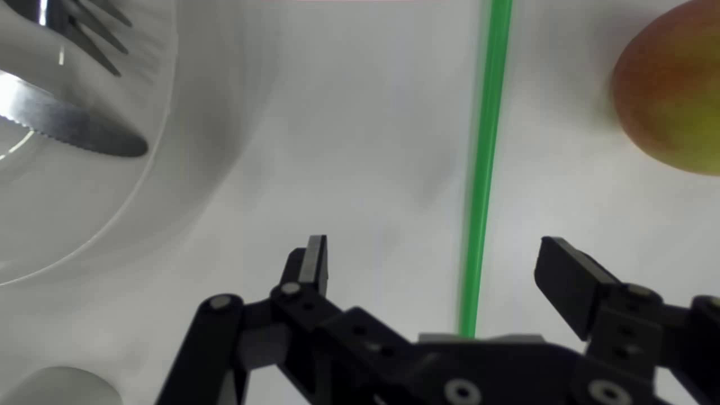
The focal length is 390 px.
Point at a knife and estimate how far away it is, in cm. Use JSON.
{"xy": [31, 107], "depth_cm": 14.4}
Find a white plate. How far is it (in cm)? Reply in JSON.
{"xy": [68, 186], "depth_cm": 16.2}
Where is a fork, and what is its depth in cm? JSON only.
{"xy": [61, 16], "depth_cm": 13.8}
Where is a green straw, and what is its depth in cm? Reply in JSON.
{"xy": [478, 221], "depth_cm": 19.6}
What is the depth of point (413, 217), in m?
0.196
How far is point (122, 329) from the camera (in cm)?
21.6
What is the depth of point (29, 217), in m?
0.167
